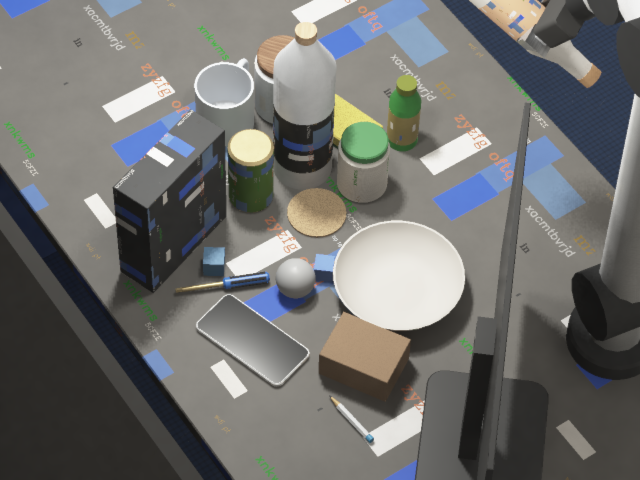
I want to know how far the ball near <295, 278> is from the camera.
about 10.2 feet
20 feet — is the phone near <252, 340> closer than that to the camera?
yes
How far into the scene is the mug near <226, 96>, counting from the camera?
about 11.0 feet
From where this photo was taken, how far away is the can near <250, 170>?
about 10.4 feet
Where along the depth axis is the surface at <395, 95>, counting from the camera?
about 10.6 feet
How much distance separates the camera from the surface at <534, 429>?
about 10.0 feet
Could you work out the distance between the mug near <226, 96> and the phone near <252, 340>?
about 1.4 feet
